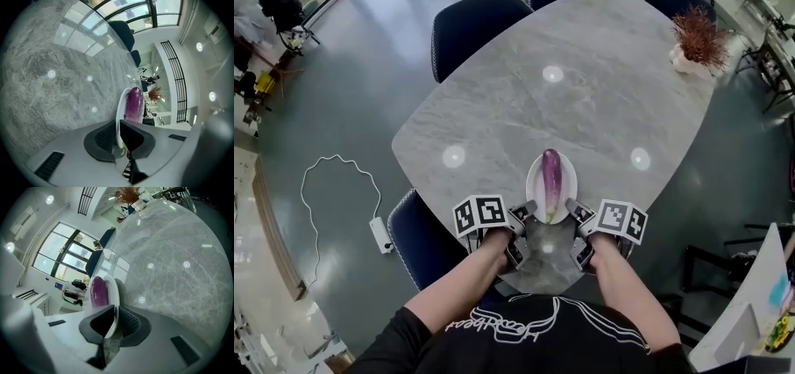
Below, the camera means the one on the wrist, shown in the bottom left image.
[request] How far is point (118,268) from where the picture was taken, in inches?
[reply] 7.1 inches.
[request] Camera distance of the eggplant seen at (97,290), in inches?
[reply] 5.5 inches.
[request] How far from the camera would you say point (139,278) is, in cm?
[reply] 10.4 centimetres.
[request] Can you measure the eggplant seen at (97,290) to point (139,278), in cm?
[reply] 10.6 centimetres.
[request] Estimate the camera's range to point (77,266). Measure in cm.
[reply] 315.8 centimetres.
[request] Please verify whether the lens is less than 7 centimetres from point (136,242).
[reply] Nope.
